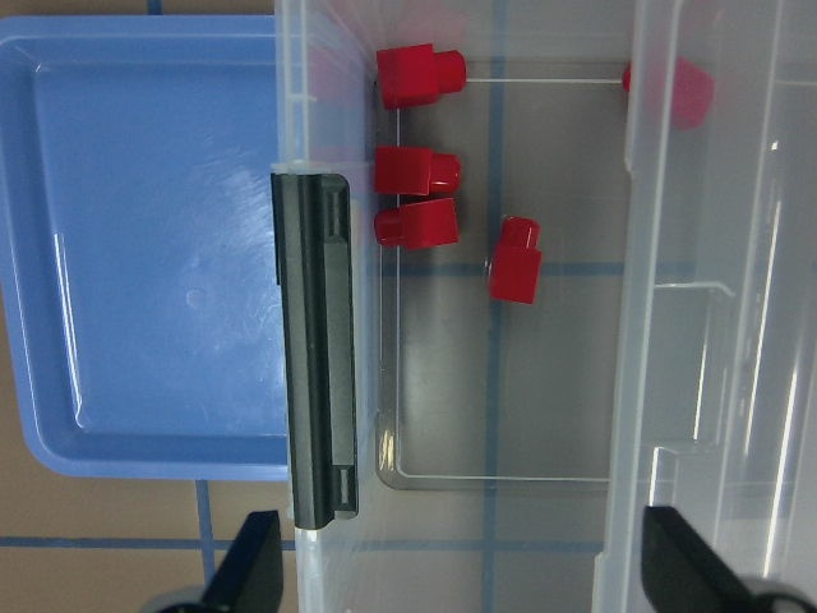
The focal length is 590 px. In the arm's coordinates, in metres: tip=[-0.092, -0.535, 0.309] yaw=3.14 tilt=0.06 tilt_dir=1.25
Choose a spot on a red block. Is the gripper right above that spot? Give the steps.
Red block: at (415, 73)
Where the gripper would land: (438, 317)
Offset right in the picture ≈ -0.011 m
Offset up in the picture ≈ 0.168 m
Picture right, in the arm's axes = (cos(yaw), sin(yaw)) = (cos(3.14), sin(3.14)) = (-1.000, 0.002)
Picture up, in the arm's axes = (-sin(yaw), cos(yaw)) = (-0.002, -1.000)
Move = offset right × picture right + offset up × picture up = -0.011 × (-1.000, 0.002) + 0.168 × (-0.002, -1.000) = (0.011, -0.168) m
Target = tip + move = (-0.092, -0.535) + (0.011, -0.168) = (-0.081, -0.703) m
Length of the move = √(0.011² + (-0.168)²) = 0.168 m
Lined up (within 0.02 m)? 0.168 ≥ 0.02, so no
